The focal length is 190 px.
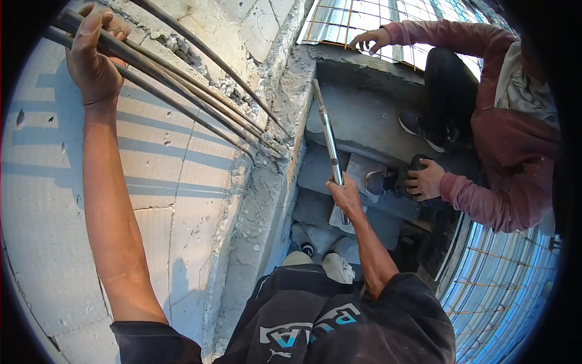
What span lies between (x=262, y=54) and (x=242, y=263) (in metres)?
0.78

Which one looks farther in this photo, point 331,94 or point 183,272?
point 331,94

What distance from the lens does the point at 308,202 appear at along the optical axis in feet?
3.70

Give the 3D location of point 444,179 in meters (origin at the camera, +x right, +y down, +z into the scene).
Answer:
(0.403, -0.029, 0.334)

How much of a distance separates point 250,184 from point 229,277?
1.318 feet

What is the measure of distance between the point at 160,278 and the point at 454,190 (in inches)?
29.40

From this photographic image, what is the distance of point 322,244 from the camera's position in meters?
1.27

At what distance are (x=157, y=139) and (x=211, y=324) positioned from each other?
2.718 feet

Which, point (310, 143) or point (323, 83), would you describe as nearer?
point (323, 83)

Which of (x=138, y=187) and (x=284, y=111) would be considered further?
(x=284, y=111)

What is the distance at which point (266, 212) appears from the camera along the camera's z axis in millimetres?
678

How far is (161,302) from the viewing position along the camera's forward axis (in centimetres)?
34.7

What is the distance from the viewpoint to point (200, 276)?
53.8 centimetres

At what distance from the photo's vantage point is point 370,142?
2.355ft

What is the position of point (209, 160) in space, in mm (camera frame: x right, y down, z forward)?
(-190, -77, 452)

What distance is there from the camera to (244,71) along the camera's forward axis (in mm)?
445

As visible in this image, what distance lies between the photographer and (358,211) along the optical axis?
1.470 ft

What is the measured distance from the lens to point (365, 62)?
559mm

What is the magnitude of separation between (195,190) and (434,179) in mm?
607

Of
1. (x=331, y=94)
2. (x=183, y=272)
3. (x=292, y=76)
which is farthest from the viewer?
(x=331, y=94)

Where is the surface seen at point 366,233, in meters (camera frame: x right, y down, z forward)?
(0.206, 0.104, 0.417)

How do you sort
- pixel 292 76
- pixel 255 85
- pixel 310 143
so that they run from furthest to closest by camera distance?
pixel 310 143 > pixel 292 76 > pixel 255 85

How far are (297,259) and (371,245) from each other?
0.58 meters
